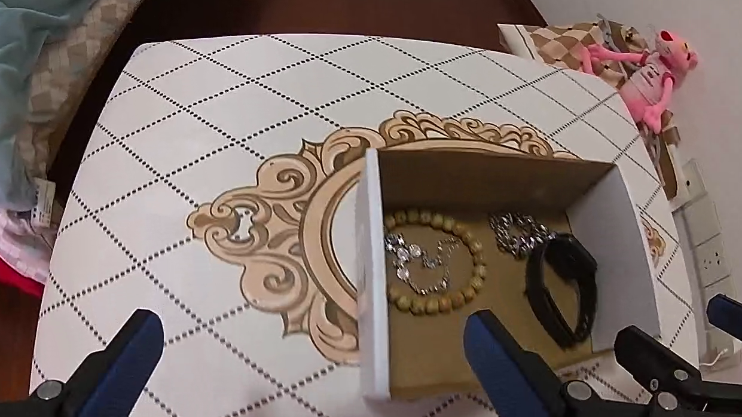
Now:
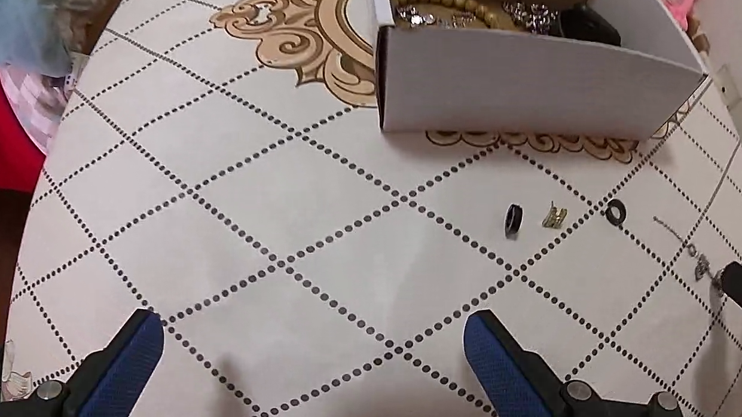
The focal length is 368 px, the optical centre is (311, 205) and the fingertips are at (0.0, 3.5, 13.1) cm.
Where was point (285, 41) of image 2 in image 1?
[269, 273]
